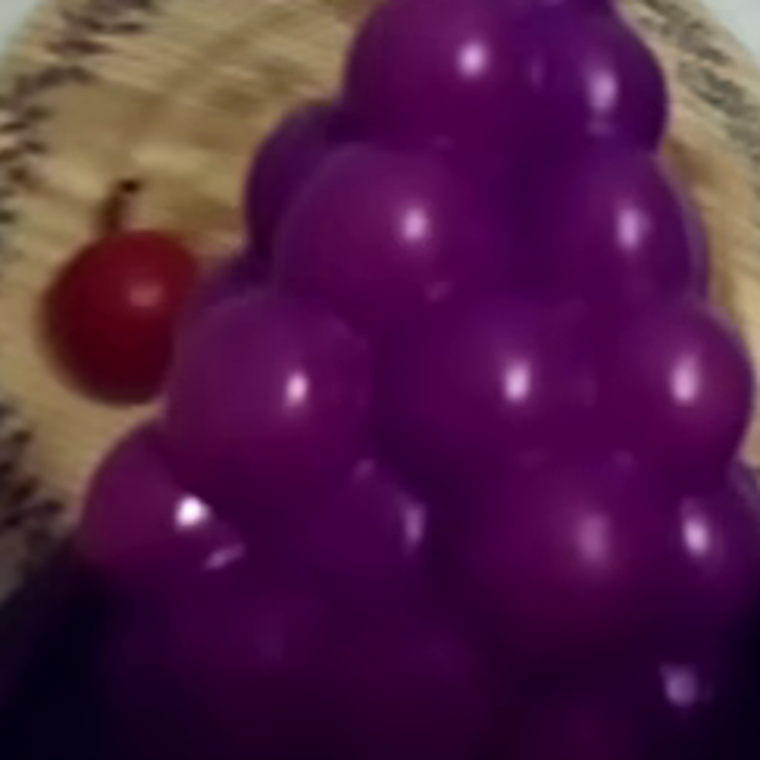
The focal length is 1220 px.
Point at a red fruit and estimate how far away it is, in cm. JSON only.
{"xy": [123, 289], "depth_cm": 34.9}
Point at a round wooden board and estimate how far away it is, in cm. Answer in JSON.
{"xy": [189, 39], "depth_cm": 41.7}
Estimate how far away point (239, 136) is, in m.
0.416
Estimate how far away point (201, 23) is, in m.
0.419
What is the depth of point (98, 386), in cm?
37.3
